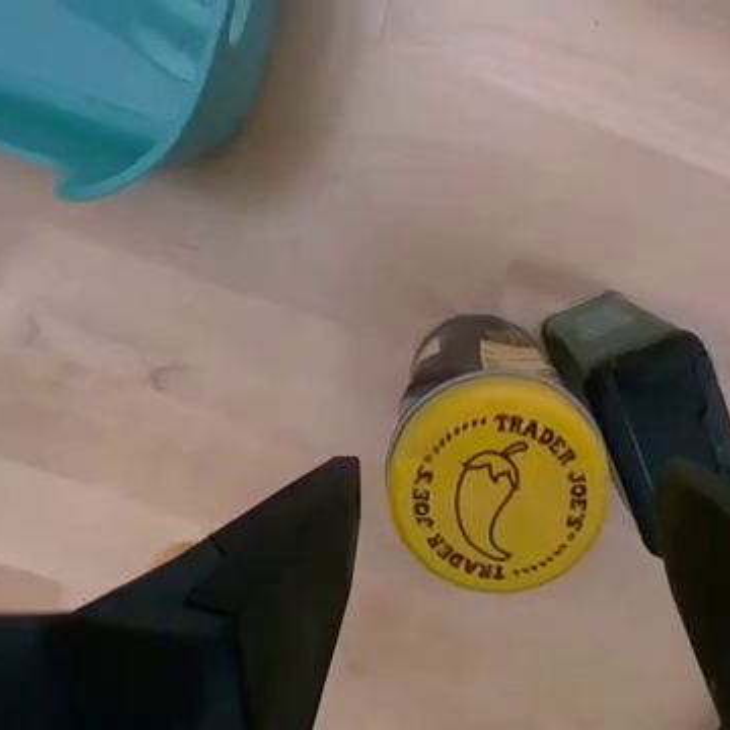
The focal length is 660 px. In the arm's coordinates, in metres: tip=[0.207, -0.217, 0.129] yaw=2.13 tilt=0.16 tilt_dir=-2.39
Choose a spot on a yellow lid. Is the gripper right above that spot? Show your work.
Yellow lid: pixel (499, 487)
Where the gripper would land: (502, 432)
Error right in the picture ~ 0.000 m
Error up in the picture ~ -0.012 m
Picture right, in the arm's axes = (cos(yaw), sin(yaw)) = (cos(2.13), sin(2.13)) = (-0.531, 0.848)
Picture up, in the arm's axes = (-sin(yaw), cos(yaw)) = (-0.848, -0.531)
Move = error right * picture right + error up * picture up = 0.000 * (-0.531, 0.848) + (-0.012) * (-0.848, -0.531) = (0.010, 0.006) m
Target = tip + move = (0.207, -0.217) + (0.010, 0.006) = (0.217, -0.211) m
Distance to move = sqrt(0.010**2 + 0.006**2) = 0.012 m
Lined up (within 0.02 m)? 0.012 < 0.02, so yes
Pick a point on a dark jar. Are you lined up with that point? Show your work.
Dark jar: pixel (645, 406)
Where the gripper would land: (502, 432)
Error right in the picture ~ 0.037 m
Error up in the picture ~ -0.002 m
Picture right, in the arm's axes = (cos(yaw), sin(yaw)) = (cos(2.13), sin(2.13)) = (-0.531, 0.848)
Picture up, in the arm's axes = (-sin(yaw), cos(yaw)) = (-0.848, -0.531)
Move = error right * picture right + error up * picture up = 0.037 * (-0.531, 0.848) + (-0.002) * (-0.848, -0.531) = (-0.018, 0.032) m
Target = tip + move = (0.207, -0.217) + (-0.018, 0.032) = (0.189, -0.185) m
Distance to move = sqrt((-0.018)**2 + 0.032**2) = 0.037 m
Lined up (within 0.02 m)? 0.037 >= 0.02, so no
